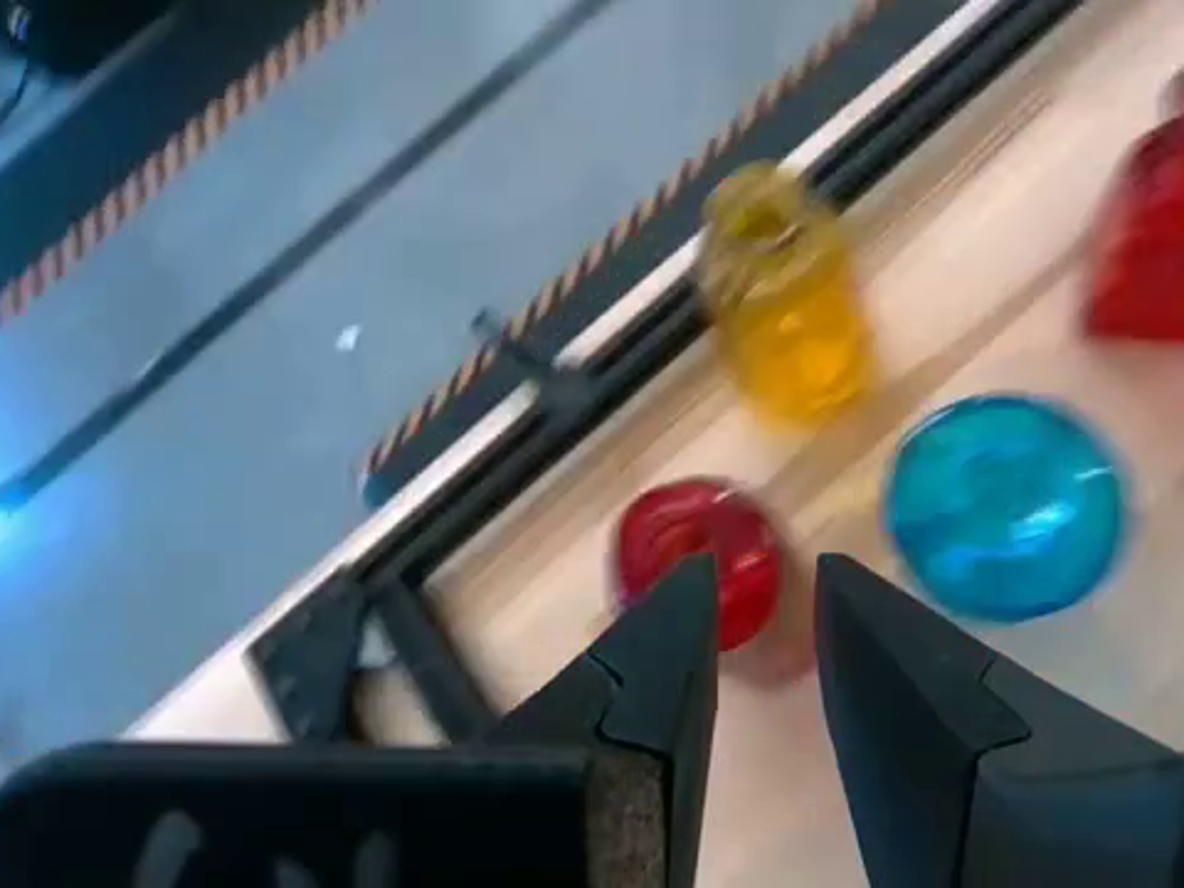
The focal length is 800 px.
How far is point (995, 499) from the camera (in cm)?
22.4
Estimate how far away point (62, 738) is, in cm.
144.7
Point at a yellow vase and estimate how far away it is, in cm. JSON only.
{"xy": [778, 275], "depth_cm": 26.6}
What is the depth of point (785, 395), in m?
0.318
